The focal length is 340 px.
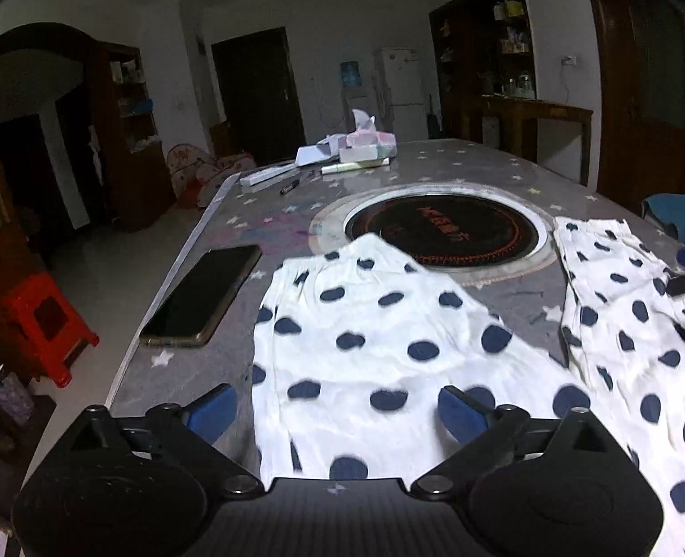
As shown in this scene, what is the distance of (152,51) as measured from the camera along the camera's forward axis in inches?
109.72

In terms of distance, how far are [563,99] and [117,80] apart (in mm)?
4161

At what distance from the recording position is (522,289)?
0.254 meters

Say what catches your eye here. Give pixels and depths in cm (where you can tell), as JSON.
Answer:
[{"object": "pen", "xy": [289, 187], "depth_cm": 59.9}, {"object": "round black cooktop", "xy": [442, 227], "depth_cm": 38.4}, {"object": "grey star-patterned table", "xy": [227, 346], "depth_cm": 24.6}, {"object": "black phone", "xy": [201, 297], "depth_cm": 29.9}, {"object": "red stool", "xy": [47, 324]}]

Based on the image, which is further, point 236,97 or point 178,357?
point 236,97

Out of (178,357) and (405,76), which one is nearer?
(178,357)

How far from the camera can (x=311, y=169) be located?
0.715 meters

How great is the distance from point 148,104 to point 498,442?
4369 mm

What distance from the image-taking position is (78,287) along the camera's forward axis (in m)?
2.175

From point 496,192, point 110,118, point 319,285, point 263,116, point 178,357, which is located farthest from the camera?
point 263,116

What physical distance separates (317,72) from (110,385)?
442.7cm

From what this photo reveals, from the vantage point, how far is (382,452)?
148 millimetres

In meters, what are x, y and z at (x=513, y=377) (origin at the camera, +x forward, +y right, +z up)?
(0.158, 0.093, -0.052)

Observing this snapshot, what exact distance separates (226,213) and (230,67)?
14.883 ft

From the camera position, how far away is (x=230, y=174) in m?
3.172

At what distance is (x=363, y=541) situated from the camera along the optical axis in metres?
0.042

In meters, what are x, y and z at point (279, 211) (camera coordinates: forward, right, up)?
(0.506, -0.097, 0.104)

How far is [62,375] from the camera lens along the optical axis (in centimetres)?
114.6
